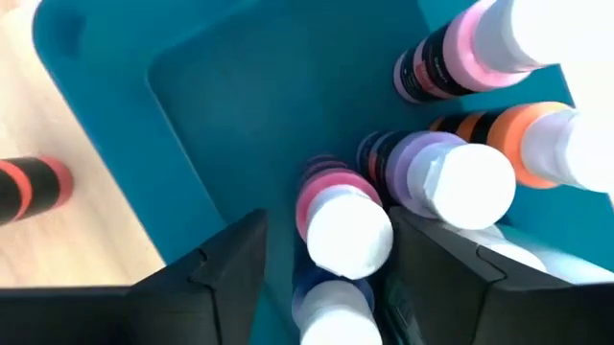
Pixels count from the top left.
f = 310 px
Is the gripper lined up with the teal tray at (240, 105) to within 3 cm? (yes/no)
no

Would the teal tray at (240, 105) remain out ahead of the end effector after it moves 20 cm forward? (yes/no)
no

